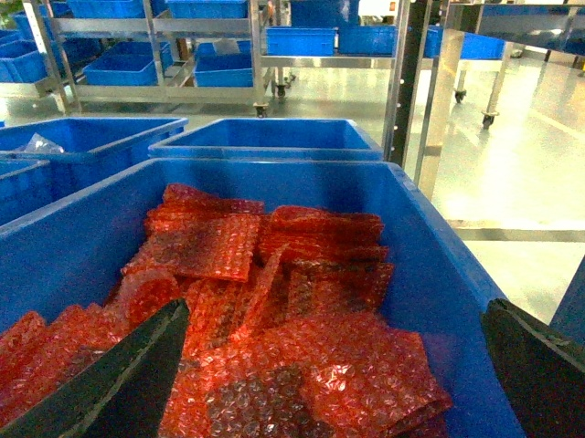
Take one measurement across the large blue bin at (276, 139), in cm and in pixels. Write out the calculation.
Actual size ≈ 35.1 cm
Edge pixels: (170, 138), (372, 140)
Size in pixels = sqrt((372 - 170)^2 + (140 - 138)^2) = 202 px
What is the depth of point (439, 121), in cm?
73.7
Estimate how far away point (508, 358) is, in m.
0.09
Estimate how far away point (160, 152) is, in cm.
53.5
